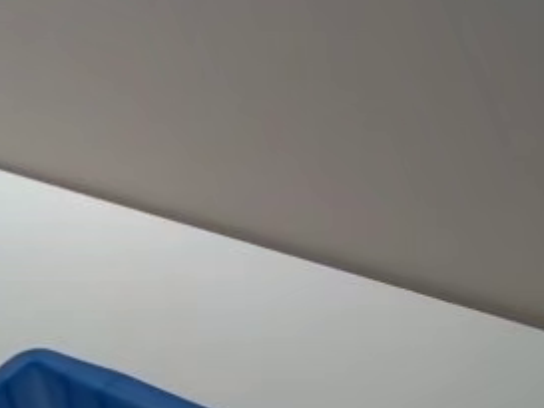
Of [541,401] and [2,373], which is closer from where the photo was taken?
[2,373]

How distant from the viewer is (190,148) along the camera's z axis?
1.900 ft

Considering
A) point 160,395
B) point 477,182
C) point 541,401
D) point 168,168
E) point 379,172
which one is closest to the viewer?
point 160,395

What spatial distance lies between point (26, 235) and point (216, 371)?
219mm

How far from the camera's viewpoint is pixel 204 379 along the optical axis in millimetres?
456

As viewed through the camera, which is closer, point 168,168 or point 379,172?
point 379,172

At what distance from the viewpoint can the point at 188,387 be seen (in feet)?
1.48

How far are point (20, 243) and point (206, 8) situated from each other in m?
0.22

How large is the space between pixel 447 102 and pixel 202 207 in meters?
0.21

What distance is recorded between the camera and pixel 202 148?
57.4cm

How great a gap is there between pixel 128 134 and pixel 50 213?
0.298 feet

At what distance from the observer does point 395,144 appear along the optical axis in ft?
1.62

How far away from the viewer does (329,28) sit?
483 mm

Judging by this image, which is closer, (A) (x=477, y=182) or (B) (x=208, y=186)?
(A) (x=477, y=182)

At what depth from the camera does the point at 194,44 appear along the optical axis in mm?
539

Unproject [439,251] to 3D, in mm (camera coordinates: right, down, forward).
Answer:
(108, 32, 509)

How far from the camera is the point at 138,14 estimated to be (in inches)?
21.72

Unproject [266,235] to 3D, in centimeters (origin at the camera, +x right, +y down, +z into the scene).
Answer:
(-0.5, 2.4, 57.7)

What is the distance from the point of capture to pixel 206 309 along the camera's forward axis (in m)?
0.51

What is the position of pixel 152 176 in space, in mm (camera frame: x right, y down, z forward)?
(-92, -20, 612)

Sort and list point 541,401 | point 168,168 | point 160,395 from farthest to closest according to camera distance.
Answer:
1. point 168,168
2. point 541,401
3. point 160,395

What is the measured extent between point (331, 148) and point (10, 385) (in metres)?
0.26

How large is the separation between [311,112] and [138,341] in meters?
0.18
